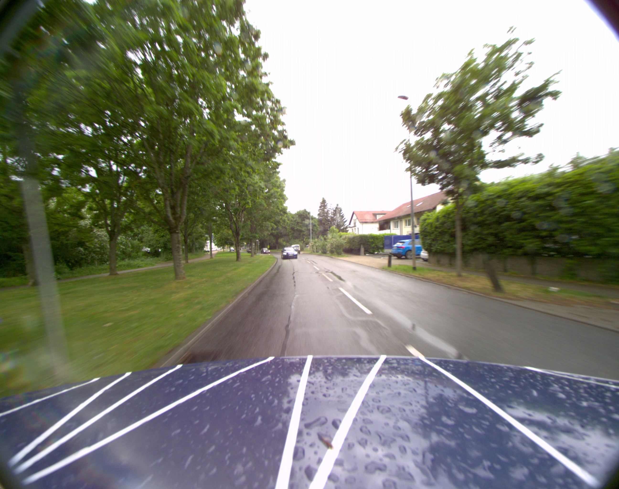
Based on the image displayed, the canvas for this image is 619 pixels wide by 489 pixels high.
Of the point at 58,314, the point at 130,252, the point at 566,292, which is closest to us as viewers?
the point at 58,314

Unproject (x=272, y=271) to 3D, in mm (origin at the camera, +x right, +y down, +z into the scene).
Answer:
(-2514, 1640, 14340)

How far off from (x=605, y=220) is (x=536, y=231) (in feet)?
8.70

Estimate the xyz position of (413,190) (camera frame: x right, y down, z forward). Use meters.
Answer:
(5.06, -2.75, 10.69)

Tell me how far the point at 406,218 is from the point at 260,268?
2796cm

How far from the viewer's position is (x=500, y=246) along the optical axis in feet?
30.0

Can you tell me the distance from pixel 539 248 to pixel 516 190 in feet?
7.94

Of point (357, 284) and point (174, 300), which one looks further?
point (357, 284)

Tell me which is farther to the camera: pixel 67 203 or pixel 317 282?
pixel 67 203

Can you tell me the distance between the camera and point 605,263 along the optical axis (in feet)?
19.8

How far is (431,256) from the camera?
43.9 ft

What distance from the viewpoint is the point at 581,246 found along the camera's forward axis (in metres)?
6.31

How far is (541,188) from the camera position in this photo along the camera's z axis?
7367 millimetres

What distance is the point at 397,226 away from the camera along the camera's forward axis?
125 ft

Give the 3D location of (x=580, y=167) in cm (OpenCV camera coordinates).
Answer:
(880, -257, 708)

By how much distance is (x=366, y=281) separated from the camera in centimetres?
926

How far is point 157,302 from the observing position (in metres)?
6.48

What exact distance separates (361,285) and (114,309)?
7563mm

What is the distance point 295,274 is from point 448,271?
7.86 meters

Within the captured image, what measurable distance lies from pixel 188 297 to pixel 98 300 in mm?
2562

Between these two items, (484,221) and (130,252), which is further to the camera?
(130,252)

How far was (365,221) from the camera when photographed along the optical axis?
188 ft

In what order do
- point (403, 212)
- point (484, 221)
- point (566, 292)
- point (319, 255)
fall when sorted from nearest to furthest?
point (566, 292) < point (484, 221) < point (319, 255) < point (403, 212)
